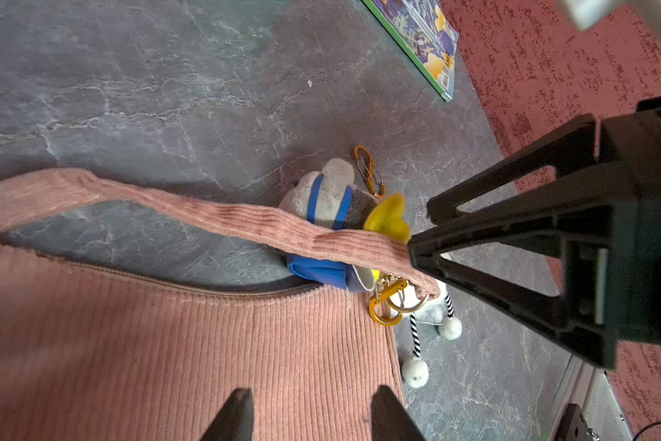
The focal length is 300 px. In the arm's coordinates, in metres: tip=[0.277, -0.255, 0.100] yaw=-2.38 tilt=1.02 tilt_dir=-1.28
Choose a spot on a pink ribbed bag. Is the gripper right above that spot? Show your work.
Pink ribbed bag: pixel (122, 359)
Spot straight below the gripper: (228, 388)
Error right in the image ≈ -0.048 m
Error up in the image ≈ 0.013 m
Image right, in the arm's axes = (cos(yaw), sin(yaw)) = (cos(-2.38), sin(-2.38)) = (-0.724, -0.690)
Image up, in the arm's axes = (-sin(yaw), cos(yaw)) = (0.690, -0.724)
Move = error right × image right + error up × image up = -0.048 × (-0.724, -0.690) + 0.013 × (0.690, -0.724) = (0.044, 0.024) m
New position = tip + move = (0.277, -0.255) + (0.044, 0.024) = (0.321, -0.231) m
Distance to move = √(0.044² + 0.024²) = 0.050 m
Lined up (within 0.02 m)? 0.050 ≥ 0.02, so no
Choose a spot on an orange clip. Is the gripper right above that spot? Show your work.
Orange clip: pixel (385, 305)
Spot straight below the gripper: (228, 388)
Error right in the image ≈ 0.112 m
Error up in the image ≈ 0.048 m
Image right, in the arm's axes = (cos(yaw), sin(yaw)) = (cos(-2.38), sin(-2.38)) = (-0.724, -0.690)
Image up, in the arm's axes = (-sin(yaw), cos(yaw)) = (0.690, -0.724)
Move = error right × image right + error up × image up = 0.112 × (-0.724, -0.690) + 0.048 × (0.690, -0.724) = (-0.048, -0.112) m
New position = tip + move = (0.277, -0.255) + (-0.048, -0.112) = (0.229, -0.367) m
Distance to move = √((-0.048)² + (-0.112)²) = 0.122 m
Lined up (within 0.02 m)? 0.122 ≥ 0.02, so no
